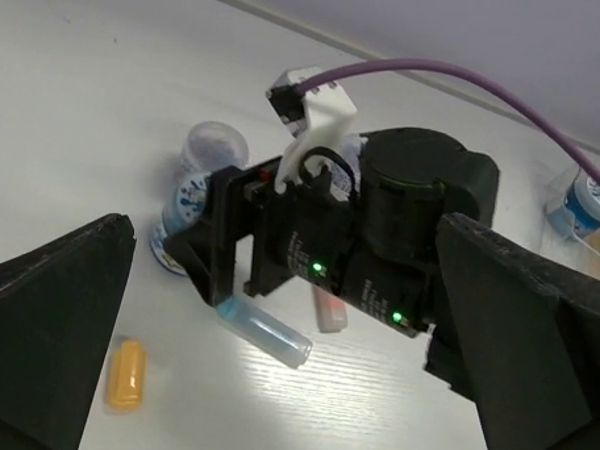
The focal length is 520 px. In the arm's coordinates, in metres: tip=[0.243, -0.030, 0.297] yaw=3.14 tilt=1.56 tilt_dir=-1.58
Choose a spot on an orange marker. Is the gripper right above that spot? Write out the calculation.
Orange marker: at (125, 382)
Where the gripper would land: (130, 425)
Offset right in the picture ≈ -0.010 m
Offset up in the picture ≈ 0.025 m
Picture right, in the arm's axes = (cos(yaw), sin(yaw)) = (cos(3.14), sin(3.14)) = (-1.000, 0.002)
Picture up, in the arm's axes = (-sin(yaw), cos(yaw)) = (-0.002, -1.000)
Move = offset right × picture right + offset up × picture up = -0.010 × (-1.000, 0.002) + 0.025 × (-0.002, -1.000) = (0.010, -0.025) m
Goal = tip + move = (0.243, -0.030) + (0.010, -0.025) = (0.253, -0.055) m
Length of the move = √(0.010² + (-0.025)²) = 0.027 m
Lined up (within 0.02 m)? 0.027 ≥ 0.02, so no
